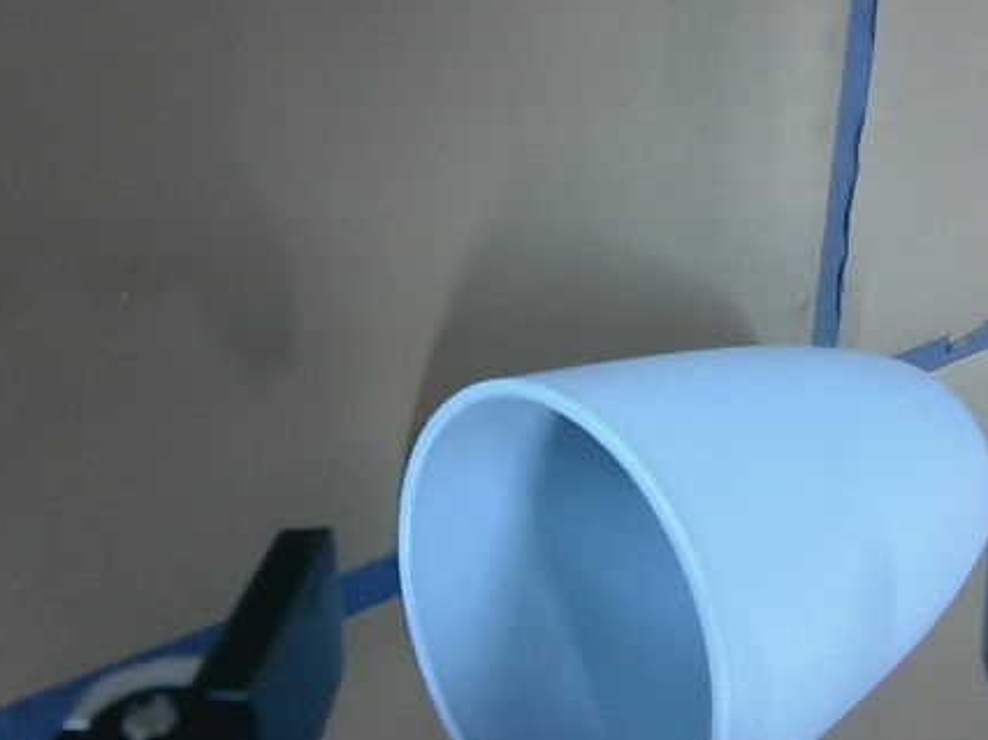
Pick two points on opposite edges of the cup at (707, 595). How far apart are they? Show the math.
True size: about 10.5 cm
Edge pixels: (412, 632), (973, 562)
Apparent size = sqrt((973 - 412)^2 + (632 - 562)^2) = 565 px
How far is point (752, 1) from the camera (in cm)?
22.1
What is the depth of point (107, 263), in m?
0.158
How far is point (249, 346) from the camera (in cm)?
17.6
